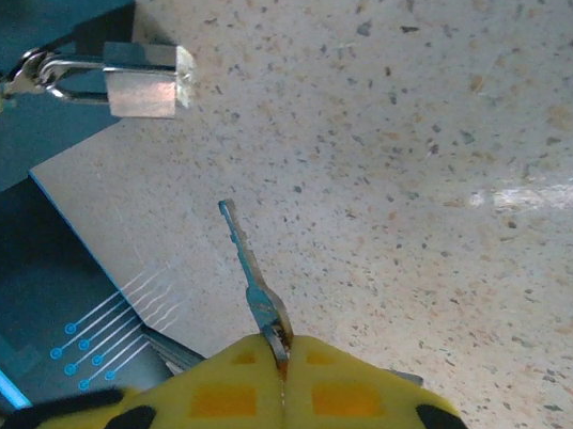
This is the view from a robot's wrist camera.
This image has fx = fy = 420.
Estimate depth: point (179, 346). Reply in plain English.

It's about 0.588m away.

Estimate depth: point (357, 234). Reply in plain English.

It's about 0.152m away.

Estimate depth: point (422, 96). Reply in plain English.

It's about 0.101m away.

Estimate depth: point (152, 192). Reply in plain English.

It's about 0.278m away.

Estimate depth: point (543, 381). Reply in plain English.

It's about 0.131m away.

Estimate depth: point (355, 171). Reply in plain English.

It's about 0.133m away.

